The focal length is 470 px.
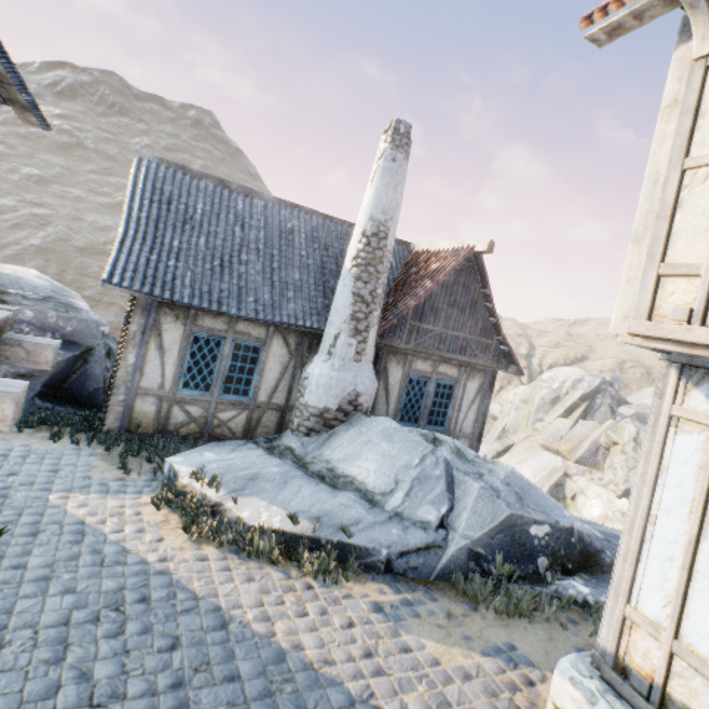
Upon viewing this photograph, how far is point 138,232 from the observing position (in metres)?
9.89

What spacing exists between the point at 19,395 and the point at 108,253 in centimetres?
5053

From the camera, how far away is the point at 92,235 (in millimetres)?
48407

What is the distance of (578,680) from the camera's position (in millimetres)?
4426

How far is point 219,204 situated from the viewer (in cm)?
1132

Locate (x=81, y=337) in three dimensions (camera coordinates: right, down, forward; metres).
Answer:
(-6.13, -0.45, 11.06)

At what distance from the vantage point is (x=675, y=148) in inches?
147

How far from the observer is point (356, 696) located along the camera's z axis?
497 cm

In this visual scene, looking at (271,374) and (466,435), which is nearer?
(271,374)

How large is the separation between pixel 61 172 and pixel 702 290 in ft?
242

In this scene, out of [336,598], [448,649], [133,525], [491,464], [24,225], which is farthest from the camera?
[24,225]

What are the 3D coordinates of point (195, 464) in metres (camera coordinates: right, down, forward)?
(-2.82, 1.92, 8.90)

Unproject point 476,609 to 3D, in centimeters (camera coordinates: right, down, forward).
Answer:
(173, 352, 690)

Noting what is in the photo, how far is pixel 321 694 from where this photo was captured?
4900 mm

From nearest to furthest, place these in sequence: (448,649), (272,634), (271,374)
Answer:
(272,634), (448,649), (271,374)

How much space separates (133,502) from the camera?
25.3 ft

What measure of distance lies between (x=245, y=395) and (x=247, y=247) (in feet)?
11.2

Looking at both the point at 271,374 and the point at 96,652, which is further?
the point at 271,374

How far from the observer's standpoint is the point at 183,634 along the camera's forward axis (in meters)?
5.29

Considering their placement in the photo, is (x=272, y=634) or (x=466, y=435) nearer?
(x=272, y=634)

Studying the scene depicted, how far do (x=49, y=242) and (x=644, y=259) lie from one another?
4851cm

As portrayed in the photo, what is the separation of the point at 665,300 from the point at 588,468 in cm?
3264

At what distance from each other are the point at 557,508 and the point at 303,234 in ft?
28.0
